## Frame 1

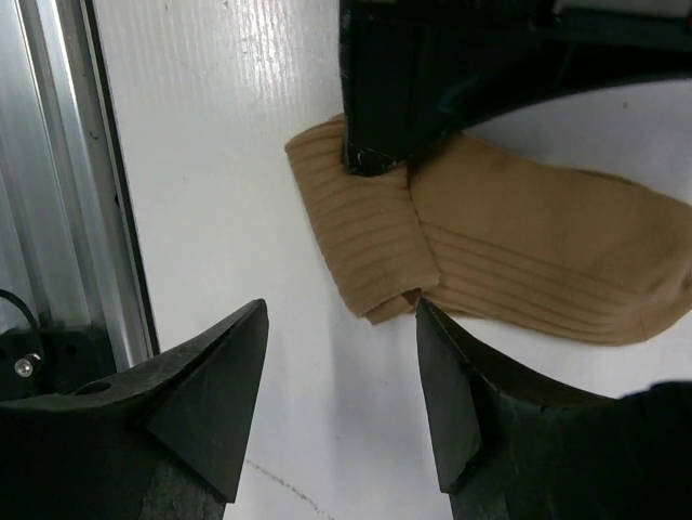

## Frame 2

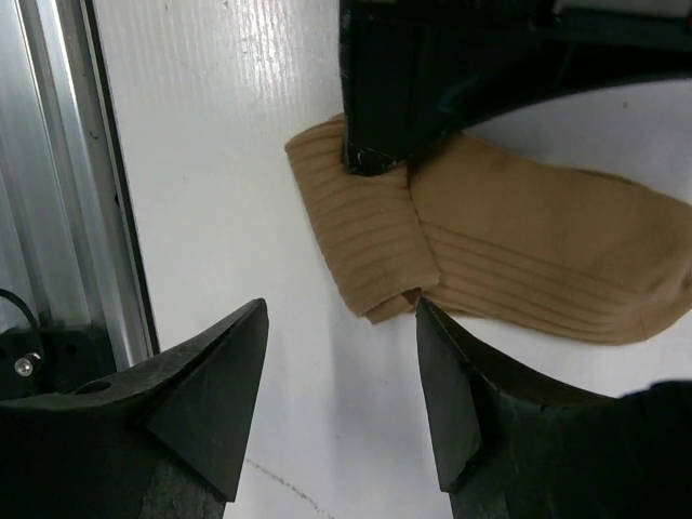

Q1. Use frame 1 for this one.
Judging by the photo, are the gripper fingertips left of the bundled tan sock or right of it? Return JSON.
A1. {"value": "left"}

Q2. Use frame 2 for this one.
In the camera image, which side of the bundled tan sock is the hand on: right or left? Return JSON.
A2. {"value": "left"}

